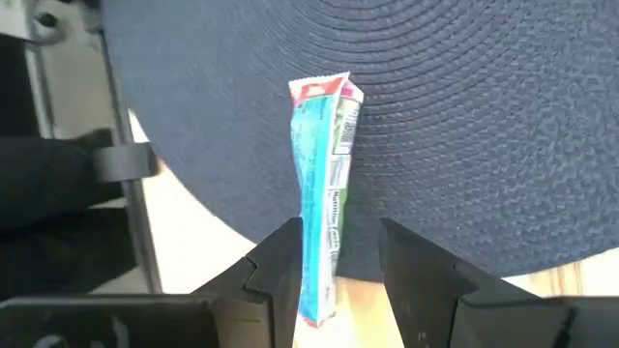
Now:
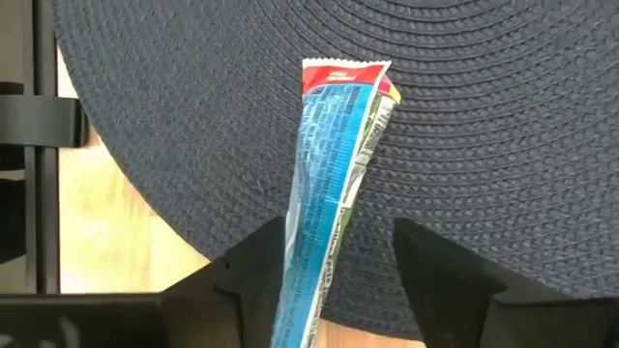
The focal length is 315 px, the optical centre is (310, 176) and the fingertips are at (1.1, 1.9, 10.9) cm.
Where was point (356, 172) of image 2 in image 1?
[340, 161]
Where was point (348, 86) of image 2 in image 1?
[320, 98]
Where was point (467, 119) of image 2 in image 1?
[428, 100]
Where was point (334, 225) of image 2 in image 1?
[328, 206]
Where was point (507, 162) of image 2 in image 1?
[467, 131]
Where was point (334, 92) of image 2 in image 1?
[310, 105]
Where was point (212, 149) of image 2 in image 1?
[241, 161]
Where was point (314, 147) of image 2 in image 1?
[303, 148]
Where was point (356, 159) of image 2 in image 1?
[335, 152]
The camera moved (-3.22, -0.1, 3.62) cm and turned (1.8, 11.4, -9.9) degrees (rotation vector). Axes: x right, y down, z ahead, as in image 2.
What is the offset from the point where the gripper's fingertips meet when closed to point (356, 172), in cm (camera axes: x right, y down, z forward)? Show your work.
Match in image 1: (340, 161)
Lens distortion: small
Without the rotation = (340, 161) rotated by (-1.8, -11.4, 9.9) degrees = (279, 171)
Disparity in x = 279 - 356 = -77 px
Pixels from centre = 279 - 310 = -31 px
Depth = (focal length * move right - pixels from centre * move ahead) / disparity = (315 * (-3.22) - (-31) * 3.62) / (-77) = (-1014.3 - (-112.22)) / (-77) = -902.08 / (-77) = 11.7 cm
Right of the camera = (x - centre x) * depth / focal length = (356 - 310) * 11.7 / 315 = 1.7 cm
Down from the camera = (y - centre y) * depth / focal length = (172 - 176) * 11.7 / 315 = -0.1 cm
From the fingertips = (right, down, depth) - fingertips = (1.7, -0.1, 11.7) - (1.1, 1.9, 10.9) = (0.6, -2.0, 0.8) cm
Between the fingers? maybe
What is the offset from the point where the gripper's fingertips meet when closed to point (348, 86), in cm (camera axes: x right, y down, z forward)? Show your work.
Match in image 1: (320, 98)
Lens distortion: small
Without the rotation = (320, 98) rotated by (-1.8, -11.4, 9.9) degrees = (270, 105)
Disparity in x = 270 - 348 = -78 px
Pixels from centre = 270 - 310 = -40 px
Depth = (focal length * move right - pixels from centre * move ahead) / disparity = (315 * (-3.22) - (-40) * 3.62) / (-78) = (-1014.3 - (-144.8)) / (-78) = -869.5 / (-78) = 11.1 cm
Right of the camera = (x - centre x) * depth / focal length = (348 - 310) * 11.1 / 315 = 1.3 cm
Down from the camera = (y - centre y) * depth / focal length = (86 - 176) * 11.1 / 315 = -3.2 cm
From the fingertips = (right, down, depth) - fingertips = (1.3, -3.2, 11.1) - (1.1, 1.9, 10.9) = (0.2, -5.1, 0.2) cm
Between the fingers? no
